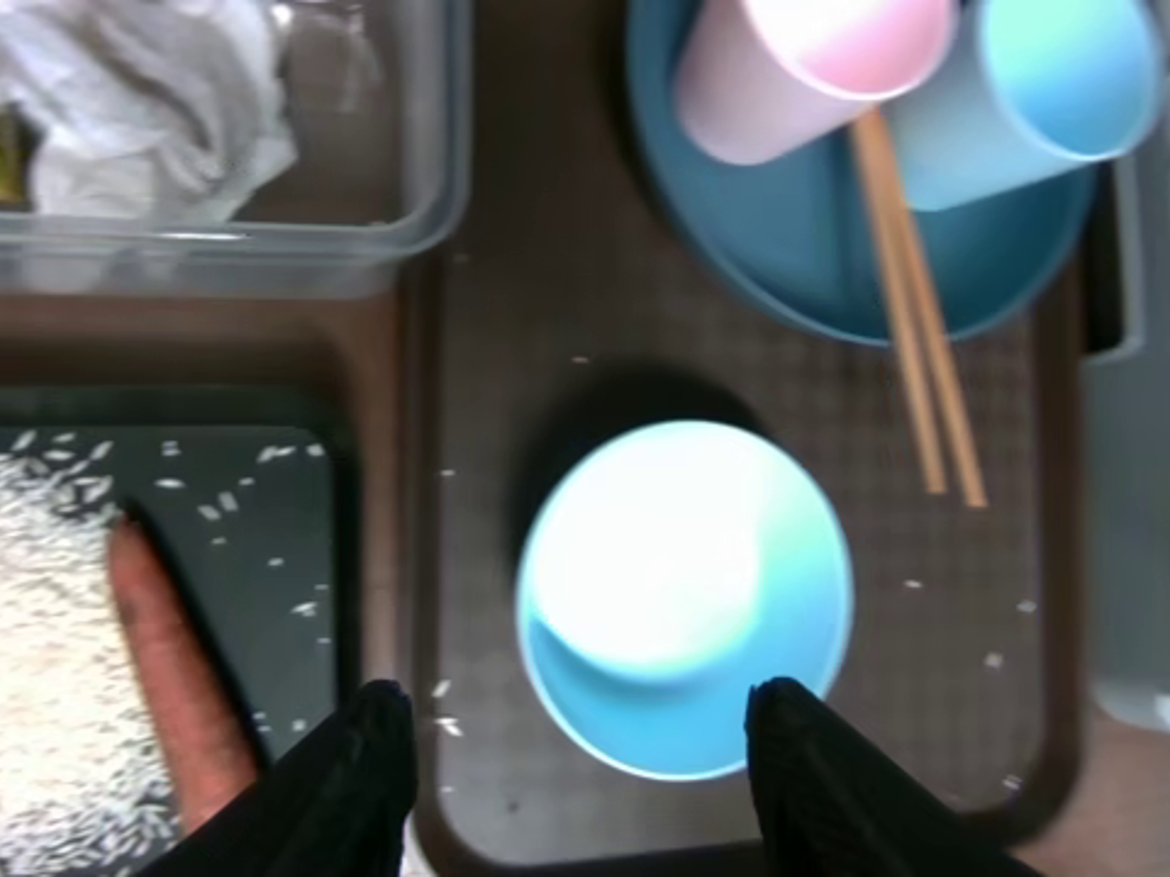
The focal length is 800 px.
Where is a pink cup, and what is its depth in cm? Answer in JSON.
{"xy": [793, 62], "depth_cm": 24.1}
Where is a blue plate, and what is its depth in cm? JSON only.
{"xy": [771, 218], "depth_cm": 33.1}
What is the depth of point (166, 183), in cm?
24.3
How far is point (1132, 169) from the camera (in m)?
0.345
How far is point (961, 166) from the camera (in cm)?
30.1
